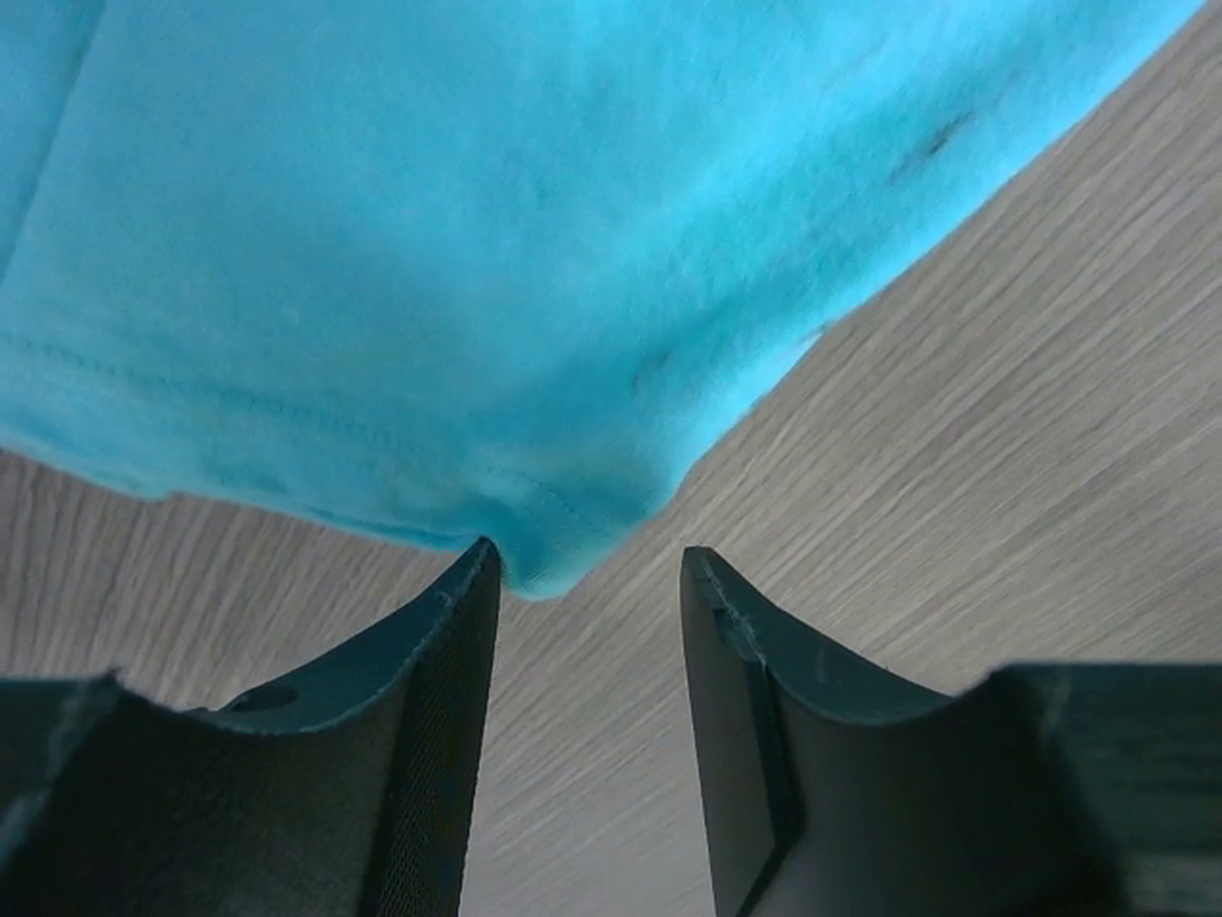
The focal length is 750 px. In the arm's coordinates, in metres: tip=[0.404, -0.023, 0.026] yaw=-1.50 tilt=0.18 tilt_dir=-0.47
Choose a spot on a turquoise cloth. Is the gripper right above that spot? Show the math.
Turquoise cloth: pixel (422, 272)
Spot straight below the gripper: (595, 546)
Gap right in the picture ~ -0.025 m
Gap up in the picture ~ 0.061 m
Picture right, in the arm's axes = (cos(yaw), sin(yaw)) = (cos(-1.50), sin(-1.50)) = (0.071, -0.997)
Picture up, in the arm's axes = (-sin(yaw), cos(yaw)) = (0.997, 0.071)
Move = gap right * picture right + gap up * picture up = -0.025 * (0.071, -0.997) + 0.061 * (0.997, 0.071) = (0.059, 0.029) m
New position = tip + move = (0.404, -0.023) + (0.059, 0.029) = (0.463, 0.006) m
Distance to move = sqrt(0.059**2 + 0.029**2) = 0.066 m
Lined up (within 0.02 m)? 0.066 >= 0.02, so no
